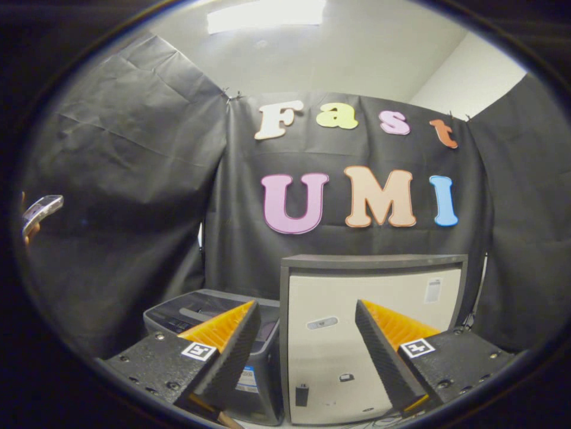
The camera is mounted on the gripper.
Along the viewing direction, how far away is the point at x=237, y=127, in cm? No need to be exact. The depth is 72cm.
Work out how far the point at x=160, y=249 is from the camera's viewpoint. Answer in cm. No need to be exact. About 60cm from the camera.
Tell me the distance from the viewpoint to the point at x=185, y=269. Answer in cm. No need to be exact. It's 62cm away.
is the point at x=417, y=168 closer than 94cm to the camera Yes
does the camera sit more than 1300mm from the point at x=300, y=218 No
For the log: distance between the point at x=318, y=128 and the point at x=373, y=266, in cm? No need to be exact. That's roughly 61cm.
